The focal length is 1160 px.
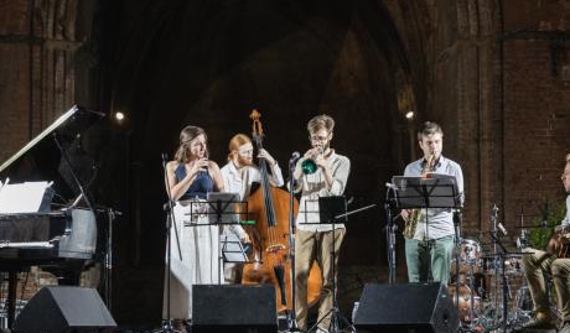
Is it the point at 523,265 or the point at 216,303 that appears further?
the point at 523,265

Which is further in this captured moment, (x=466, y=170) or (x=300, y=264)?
(x=466, y=170)

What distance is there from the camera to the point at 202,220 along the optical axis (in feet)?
34.6

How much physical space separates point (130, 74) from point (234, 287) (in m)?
17.3

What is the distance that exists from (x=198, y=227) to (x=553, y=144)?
6403 mm

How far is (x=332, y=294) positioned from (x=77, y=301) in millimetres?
2252

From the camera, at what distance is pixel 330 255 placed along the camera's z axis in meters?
10.4

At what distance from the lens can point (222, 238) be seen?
10.5 metres

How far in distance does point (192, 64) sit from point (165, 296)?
55.8ft

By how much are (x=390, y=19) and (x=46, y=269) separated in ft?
43.6

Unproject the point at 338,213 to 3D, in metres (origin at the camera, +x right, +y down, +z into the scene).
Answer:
(0.45, 0.39, 9.67)

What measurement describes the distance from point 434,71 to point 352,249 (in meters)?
8.73

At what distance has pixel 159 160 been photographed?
26.2m

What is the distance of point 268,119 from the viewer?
2696cm

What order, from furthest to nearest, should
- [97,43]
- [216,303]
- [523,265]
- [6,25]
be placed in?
[97,43] > [6,25] > [523,265] > [216,303]

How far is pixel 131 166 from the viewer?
25267 mm

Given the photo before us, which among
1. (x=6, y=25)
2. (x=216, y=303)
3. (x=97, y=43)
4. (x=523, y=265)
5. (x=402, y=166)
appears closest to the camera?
(x=216, y=303)

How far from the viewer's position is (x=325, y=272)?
10.4 m

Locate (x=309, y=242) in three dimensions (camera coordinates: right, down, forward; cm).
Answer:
(22, 68, 1044)

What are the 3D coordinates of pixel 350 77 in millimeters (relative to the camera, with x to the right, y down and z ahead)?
(1513, -2074, 26945)

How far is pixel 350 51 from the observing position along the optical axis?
2676 cm

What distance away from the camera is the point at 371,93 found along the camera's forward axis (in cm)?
2660

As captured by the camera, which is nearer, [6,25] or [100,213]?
[100,213]
